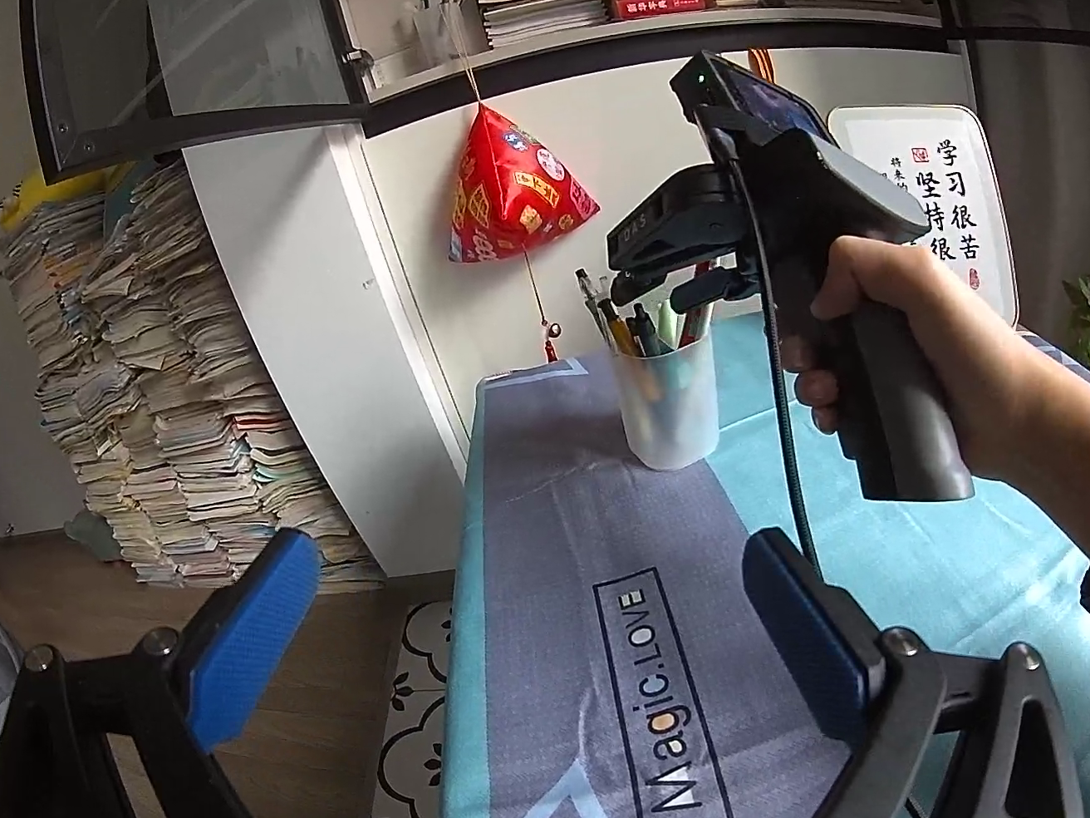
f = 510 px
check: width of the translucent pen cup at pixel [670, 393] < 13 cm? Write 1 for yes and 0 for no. 1
